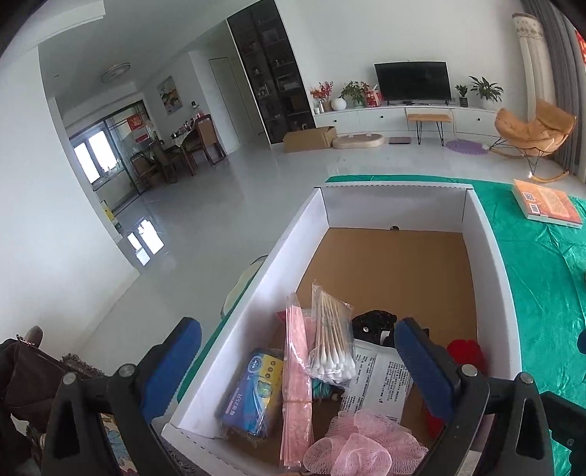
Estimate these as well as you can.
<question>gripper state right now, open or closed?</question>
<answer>Open</answer>
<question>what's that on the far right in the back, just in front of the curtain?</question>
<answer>It's a tan lounge chair with a curved seat and thin legs.</answer>
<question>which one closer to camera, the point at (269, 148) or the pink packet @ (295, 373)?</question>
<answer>Going with the pink packet @ (295, 373).</answer>
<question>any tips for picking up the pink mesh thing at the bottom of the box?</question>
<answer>Pinch a good bunch of the mesh and lift slowly, since it's soft and could snag.</answer>
